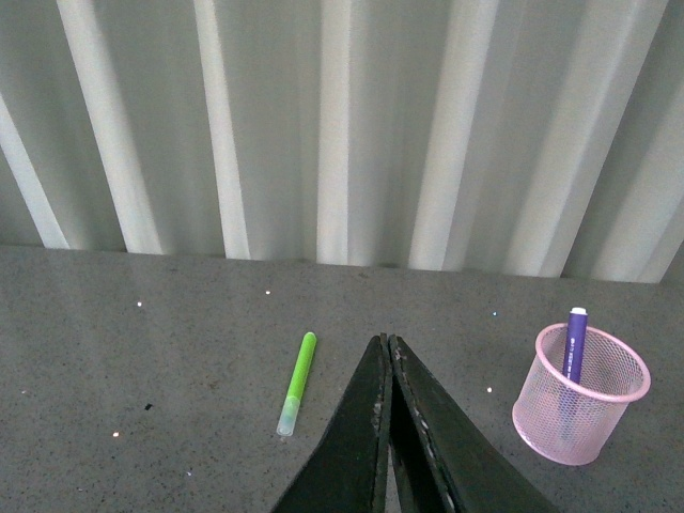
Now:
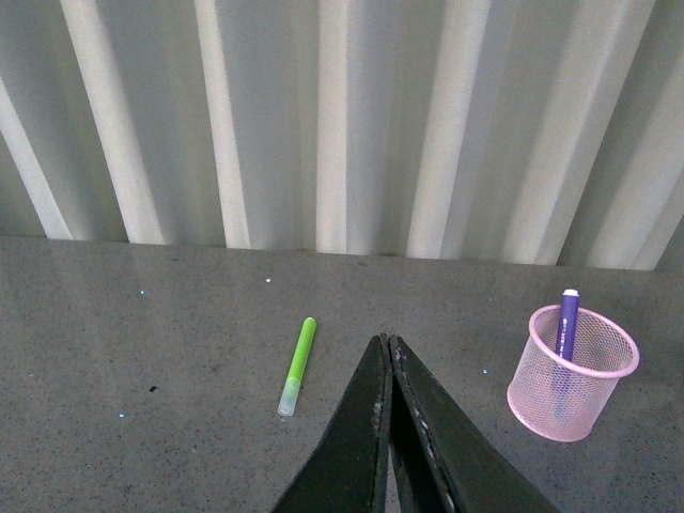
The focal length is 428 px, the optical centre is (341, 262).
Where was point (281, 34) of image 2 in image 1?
[282, 43]
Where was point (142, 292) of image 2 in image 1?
[139, 304]
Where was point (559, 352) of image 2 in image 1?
[566, 372]
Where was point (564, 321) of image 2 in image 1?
[572, 340]
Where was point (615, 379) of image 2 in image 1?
[625, 403]
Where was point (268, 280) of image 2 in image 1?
[268, 292]
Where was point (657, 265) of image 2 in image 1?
[664, 278]
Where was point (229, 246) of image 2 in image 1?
[228, 256]
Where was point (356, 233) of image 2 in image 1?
[357, 243]
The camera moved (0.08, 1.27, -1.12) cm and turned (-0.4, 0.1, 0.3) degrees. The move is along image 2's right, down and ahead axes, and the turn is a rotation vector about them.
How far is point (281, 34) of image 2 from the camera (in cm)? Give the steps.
Same point in image 1: (282, 43)
Lens distortion: small
Without the rotation = (282, 43) rotated by (0.4, -0.1, -0.3) degrees = (280, 39)
Parallax in y = 39 - 34 = 5 px, too small to triangulate
Estimated depth: about 53.3 cm
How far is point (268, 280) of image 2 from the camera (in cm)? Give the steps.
Same point in image 1: (268, 292)
Lens distortion: small
Without the rotation = (268, 292) rotated by (0.4, -0.1, -0.3) degrees = (267, 289)
Parallax in y = 289 - 280 = 9 px, too small to triangulate
Estimated depth: about 60.7 cm
